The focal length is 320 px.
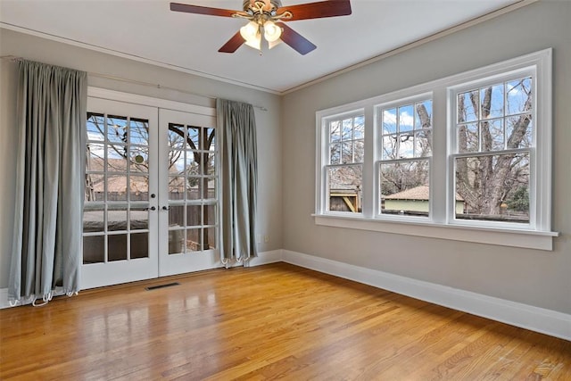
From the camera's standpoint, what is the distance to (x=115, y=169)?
12.4 ft

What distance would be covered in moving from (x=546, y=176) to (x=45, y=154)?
4531 mm

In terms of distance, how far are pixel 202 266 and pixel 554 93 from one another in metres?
4.20

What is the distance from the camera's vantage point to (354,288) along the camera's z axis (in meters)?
3.73

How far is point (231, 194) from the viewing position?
454cm

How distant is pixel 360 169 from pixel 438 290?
1.67 meters

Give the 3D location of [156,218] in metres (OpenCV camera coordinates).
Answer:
(-1.63, 0.35, 4.06)

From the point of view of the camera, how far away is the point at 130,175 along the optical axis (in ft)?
12.7

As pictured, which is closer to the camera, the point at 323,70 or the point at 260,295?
the point at 260,295

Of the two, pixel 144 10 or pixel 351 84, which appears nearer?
pixel 144 10

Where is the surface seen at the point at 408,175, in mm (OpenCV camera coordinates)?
(1380, -171, 3615)

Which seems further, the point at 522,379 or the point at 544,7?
the point at 544,7

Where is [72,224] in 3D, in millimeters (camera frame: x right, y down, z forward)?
(-2208, 352, 3334)

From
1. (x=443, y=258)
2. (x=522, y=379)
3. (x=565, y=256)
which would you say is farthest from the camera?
(x=443, y=258)

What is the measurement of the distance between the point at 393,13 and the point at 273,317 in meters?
2.93

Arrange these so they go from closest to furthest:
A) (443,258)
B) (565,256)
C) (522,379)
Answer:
(522,379) < (565,256) < (443,258)

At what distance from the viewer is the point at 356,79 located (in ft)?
13.5

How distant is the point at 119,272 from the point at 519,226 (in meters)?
4.15

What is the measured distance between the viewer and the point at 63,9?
9.34 feet

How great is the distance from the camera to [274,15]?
2338 millimetres

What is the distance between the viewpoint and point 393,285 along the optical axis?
3631mm

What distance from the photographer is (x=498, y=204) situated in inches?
115

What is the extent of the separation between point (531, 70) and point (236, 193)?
353cm
